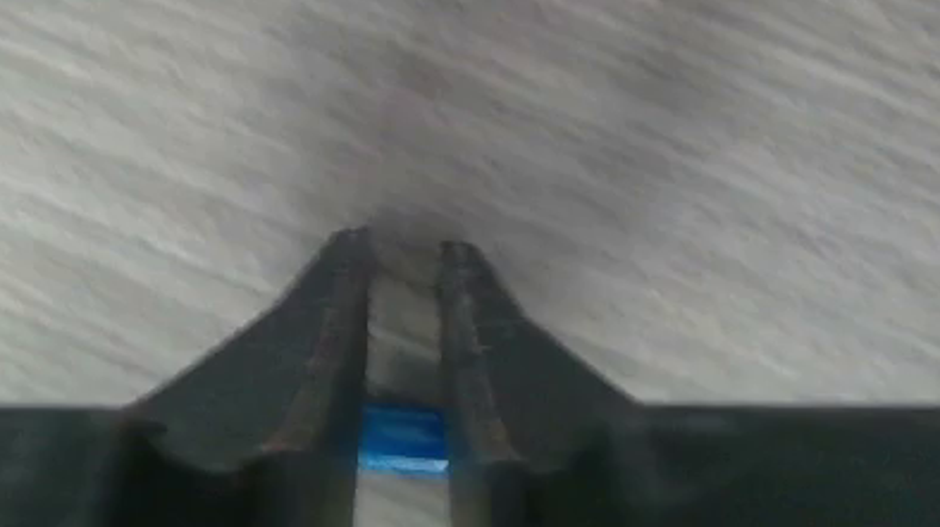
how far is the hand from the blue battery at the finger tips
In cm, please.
2.9 cm, roughly.
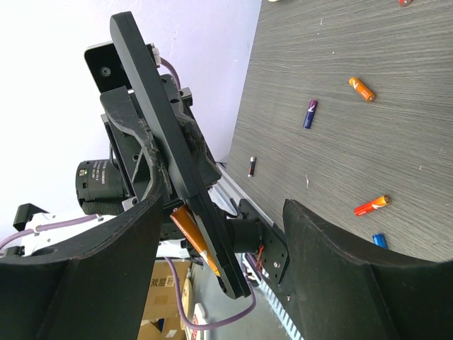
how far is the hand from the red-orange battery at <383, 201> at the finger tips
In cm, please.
21.4 cm, roughly.
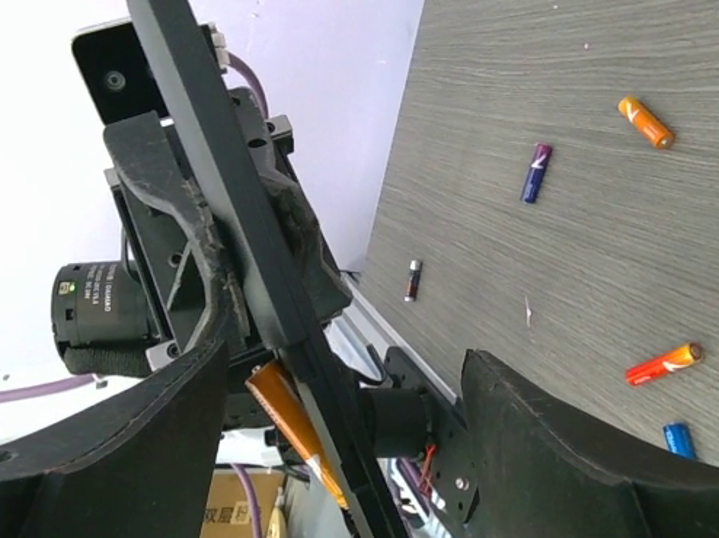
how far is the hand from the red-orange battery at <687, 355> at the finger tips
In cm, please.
21.4 cm, roughly.
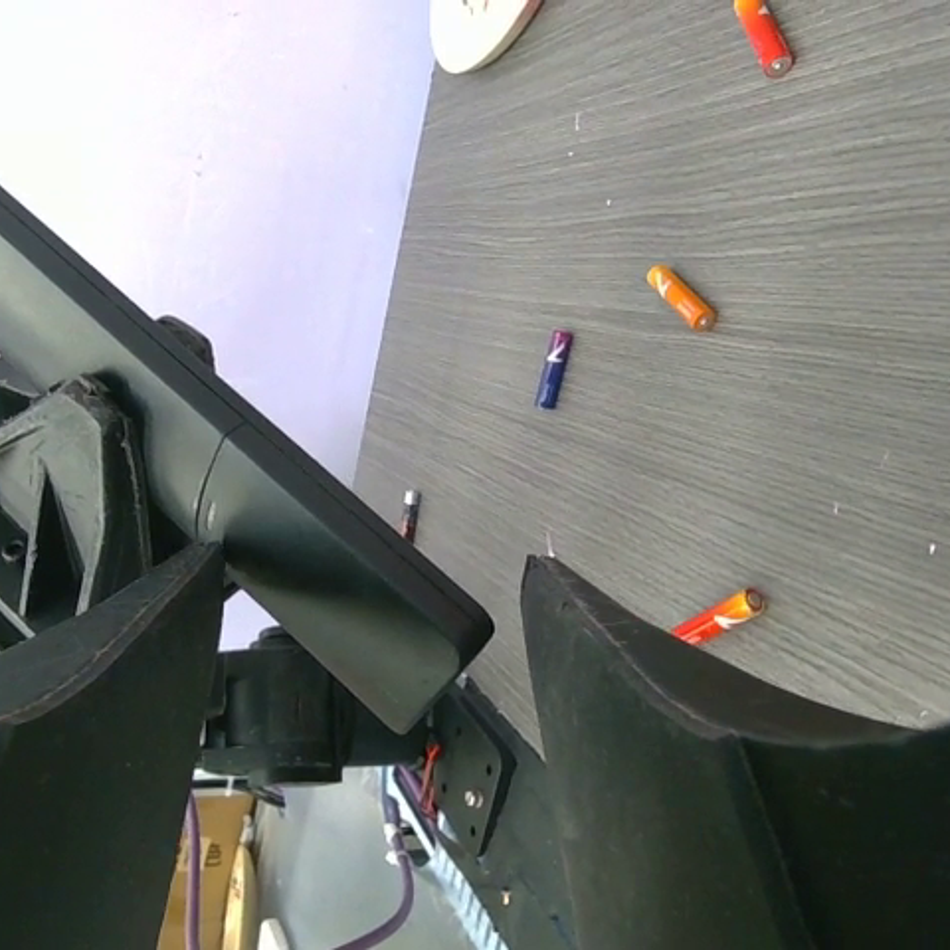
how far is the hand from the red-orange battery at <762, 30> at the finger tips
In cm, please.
29.1 cm, roughly.
